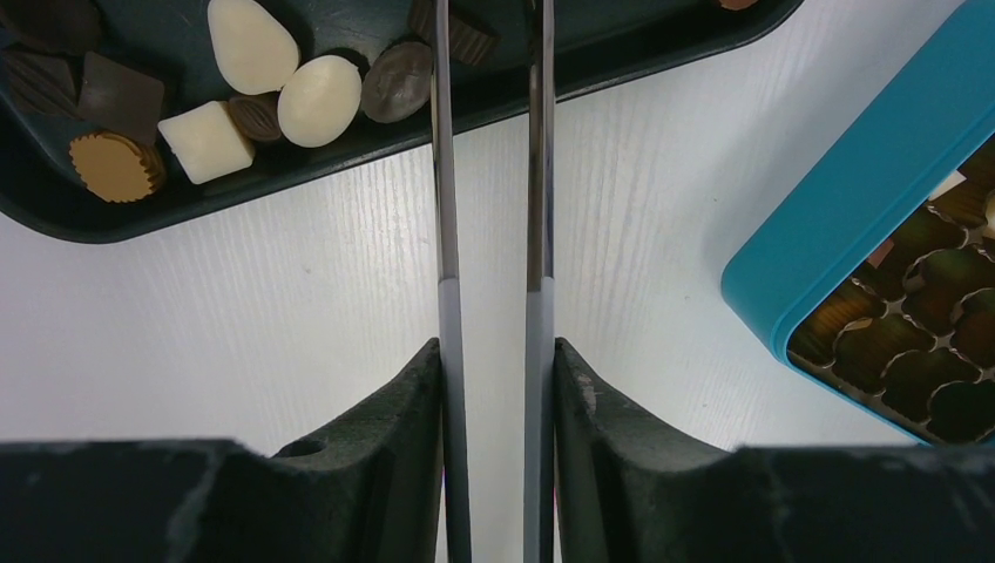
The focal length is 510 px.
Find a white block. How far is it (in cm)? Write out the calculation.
Pixel: (212, 149)
Opposite edges: (178, 159), (235, 126)
Size in pixels = √((235 - 178)² + (159 - 126)²) = 66 px
True size ≈ 2.7 cm
Distance from the camera = focal length · true size / size in pixels = 510 · 2.7 / 66 = 20.9 cm
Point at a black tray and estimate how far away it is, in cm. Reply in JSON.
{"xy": [623, 38], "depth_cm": 21.0}
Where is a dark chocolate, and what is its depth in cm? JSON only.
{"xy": [122, 96], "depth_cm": 19.1}
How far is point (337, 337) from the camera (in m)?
0.275
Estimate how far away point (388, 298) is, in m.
0.266
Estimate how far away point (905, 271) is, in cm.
23.7
